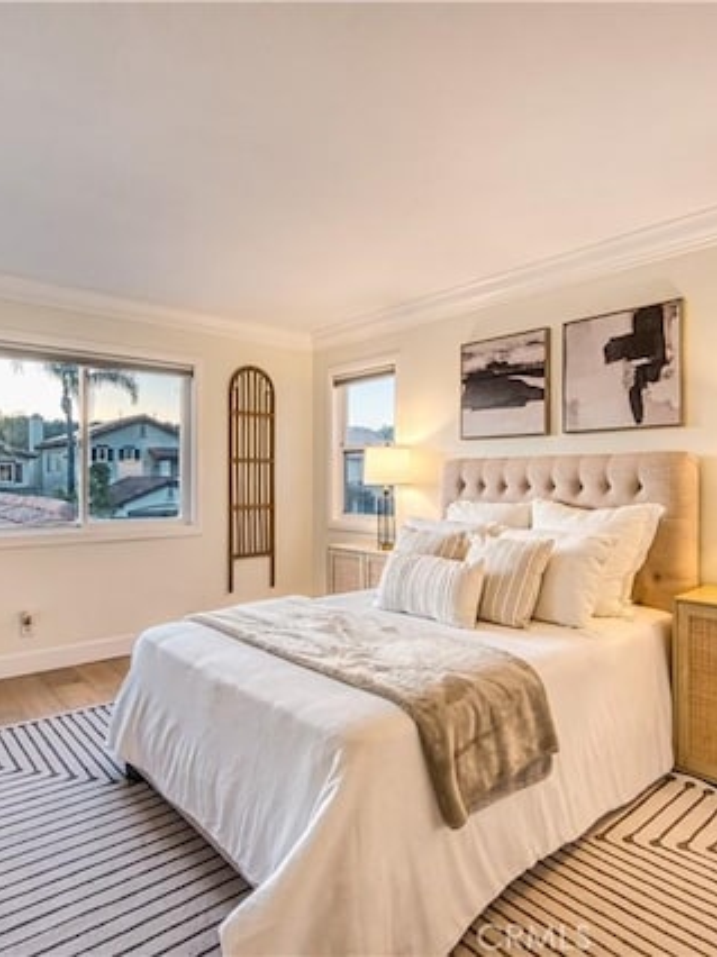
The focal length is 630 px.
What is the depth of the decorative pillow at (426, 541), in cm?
305.5
